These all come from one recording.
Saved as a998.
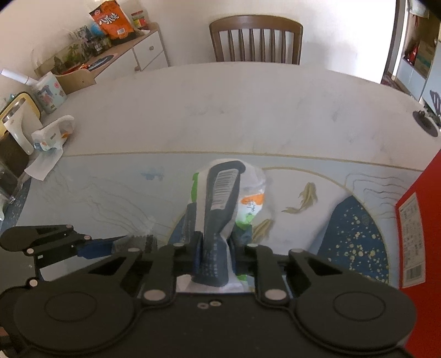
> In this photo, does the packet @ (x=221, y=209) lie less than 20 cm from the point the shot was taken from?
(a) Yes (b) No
a
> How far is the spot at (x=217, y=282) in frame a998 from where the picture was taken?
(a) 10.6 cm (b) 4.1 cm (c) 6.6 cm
a
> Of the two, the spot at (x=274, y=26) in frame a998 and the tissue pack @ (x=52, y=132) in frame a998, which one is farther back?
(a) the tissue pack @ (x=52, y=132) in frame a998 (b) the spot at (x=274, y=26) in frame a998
b
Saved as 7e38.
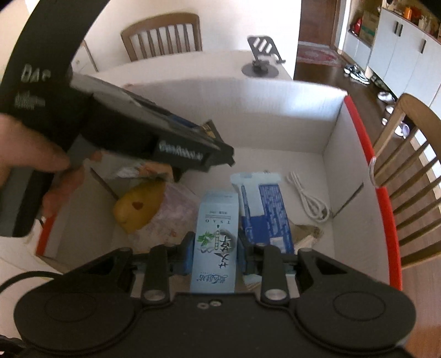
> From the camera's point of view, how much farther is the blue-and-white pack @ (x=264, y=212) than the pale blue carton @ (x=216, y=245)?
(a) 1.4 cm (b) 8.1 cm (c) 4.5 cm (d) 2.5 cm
c
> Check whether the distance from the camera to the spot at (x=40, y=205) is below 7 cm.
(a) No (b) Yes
a
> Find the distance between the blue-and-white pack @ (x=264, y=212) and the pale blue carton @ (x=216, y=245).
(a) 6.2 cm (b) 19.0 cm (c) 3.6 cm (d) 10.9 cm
a
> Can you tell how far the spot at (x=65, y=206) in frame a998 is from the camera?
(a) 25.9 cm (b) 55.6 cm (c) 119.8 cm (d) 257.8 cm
a
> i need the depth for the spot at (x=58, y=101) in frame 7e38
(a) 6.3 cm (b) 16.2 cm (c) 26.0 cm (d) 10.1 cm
a
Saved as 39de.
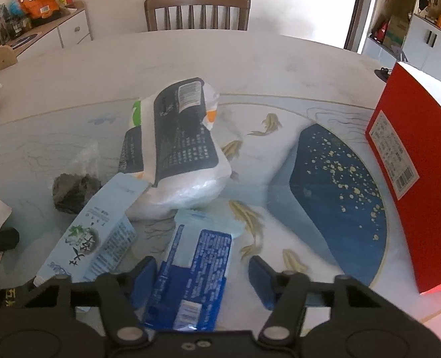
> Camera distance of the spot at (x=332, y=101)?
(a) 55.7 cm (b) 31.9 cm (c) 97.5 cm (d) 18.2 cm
b
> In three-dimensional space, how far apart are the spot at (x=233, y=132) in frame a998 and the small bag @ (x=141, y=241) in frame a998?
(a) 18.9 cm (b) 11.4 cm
a
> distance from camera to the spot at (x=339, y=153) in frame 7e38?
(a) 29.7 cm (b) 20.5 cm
b
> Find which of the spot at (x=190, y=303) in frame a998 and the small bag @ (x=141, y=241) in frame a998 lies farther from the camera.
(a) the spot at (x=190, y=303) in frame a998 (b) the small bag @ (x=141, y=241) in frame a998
b
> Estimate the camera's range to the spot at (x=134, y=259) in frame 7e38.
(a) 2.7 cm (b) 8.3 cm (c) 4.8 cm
b
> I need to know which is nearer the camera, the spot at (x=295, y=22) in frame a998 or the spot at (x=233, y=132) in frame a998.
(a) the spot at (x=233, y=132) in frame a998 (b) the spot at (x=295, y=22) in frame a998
a
